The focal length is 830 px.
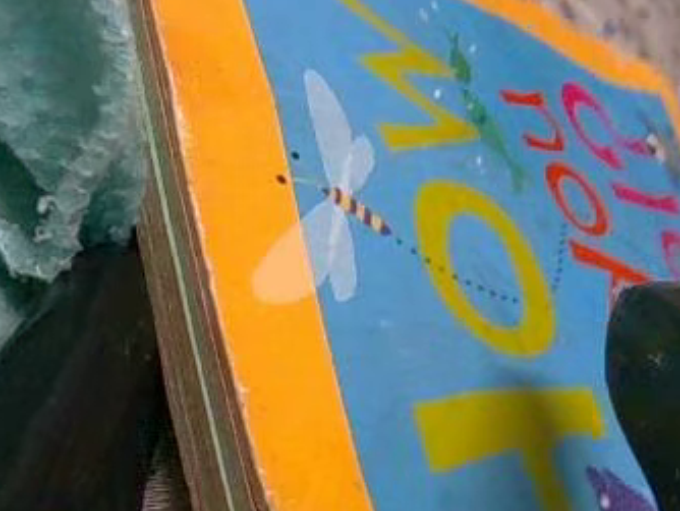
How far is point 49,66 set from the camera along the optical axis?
0.276 ft

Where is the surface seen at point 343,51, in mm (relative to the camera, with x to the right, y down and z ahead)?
(0, -31, 126)

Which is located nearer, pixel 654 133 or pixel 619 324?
pixel 619 324

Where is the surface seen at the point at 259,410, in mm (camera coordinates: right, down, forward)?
(-8, 16, 84)

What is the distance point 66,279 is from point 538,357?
7.3 cm

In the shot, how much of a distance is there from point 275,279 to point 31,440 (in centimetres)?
3.5

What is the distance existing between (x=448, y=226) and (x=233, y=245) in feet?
0.147

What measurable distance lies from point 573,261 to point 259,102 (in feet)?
0.236

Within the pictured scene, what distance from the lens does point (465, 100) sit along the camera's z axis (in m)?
0.149

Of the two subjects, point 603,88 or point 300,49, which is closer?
point 300,49

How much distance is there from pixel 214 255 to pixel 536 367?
59mm

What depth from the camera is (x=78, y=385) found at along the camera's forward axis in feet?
0.236

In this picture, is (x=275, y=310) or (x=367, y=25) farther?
(x=367, y=25)

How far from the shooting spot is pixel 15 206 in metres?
0.089

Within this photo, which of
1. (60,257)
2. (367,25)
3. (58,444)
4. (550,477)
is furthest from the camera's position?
(367,25)

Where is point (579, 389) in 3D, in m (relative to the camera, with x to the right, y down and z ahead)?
(0.038, 0.021, 0.130)

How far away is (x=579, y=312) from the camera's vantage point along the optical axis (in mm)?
142

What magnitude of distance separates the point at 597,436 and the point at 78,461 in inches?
3.34

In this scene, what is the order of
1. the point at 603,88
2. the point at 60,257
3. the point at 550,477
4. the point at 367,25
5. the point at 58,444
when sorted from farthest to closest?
the point at 603,88
the point at 367,25
the point at 550,477
the point at 60,257
the point at 58,444

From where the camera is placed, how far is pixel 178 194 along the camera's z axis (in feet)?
0.292

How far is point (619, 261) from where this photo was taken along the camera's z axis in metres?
0.165

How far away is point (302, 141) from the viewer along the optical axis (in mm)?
108

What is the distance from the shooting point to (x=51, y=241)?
87 millimetres
